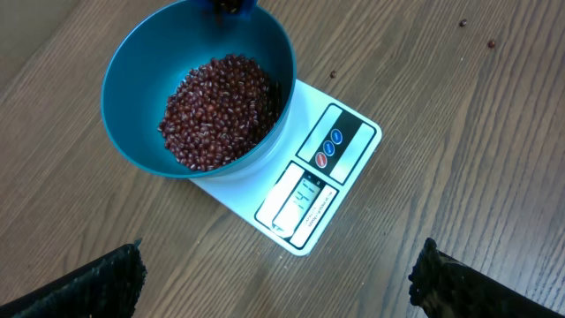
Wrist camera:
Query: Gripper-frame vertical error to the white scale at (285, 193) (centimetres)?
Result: Down: 7.9 centimetres
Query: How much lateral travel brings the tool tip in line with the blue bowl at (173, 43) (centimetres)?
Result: Left: 10.9 centimetres
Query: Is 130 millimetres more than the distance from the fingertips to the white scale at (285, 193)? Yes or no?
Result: No
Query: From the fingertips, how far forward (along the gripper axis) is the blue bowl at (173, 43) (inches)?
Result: Approximately 9.2 inches
